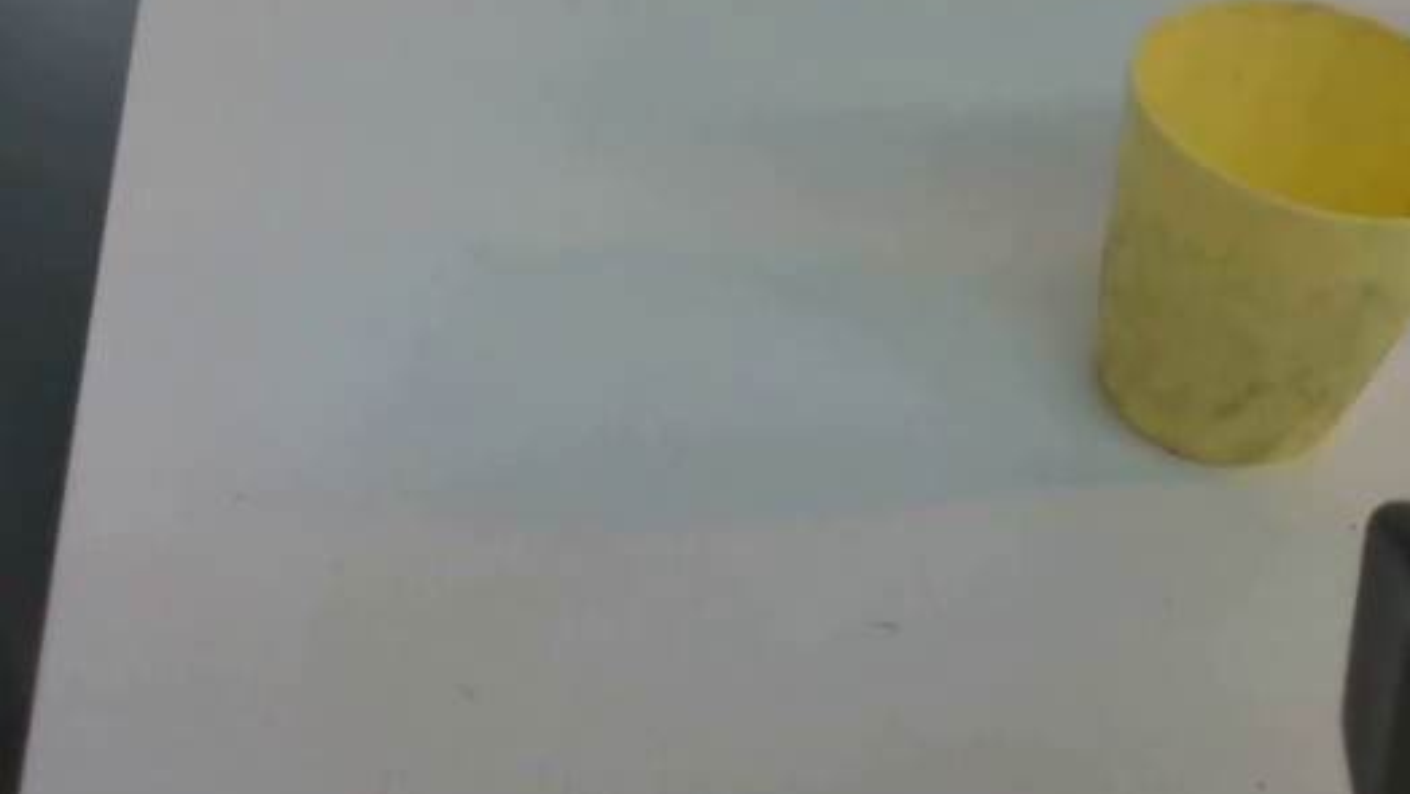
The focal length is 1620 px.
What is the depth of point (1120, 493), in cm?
36.6
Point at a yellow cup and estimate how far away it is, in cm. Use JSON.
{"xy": [1292, 230], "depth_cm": 31.5}
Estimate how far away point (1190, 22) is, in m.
0.358
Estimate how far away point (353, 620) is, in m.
0.321
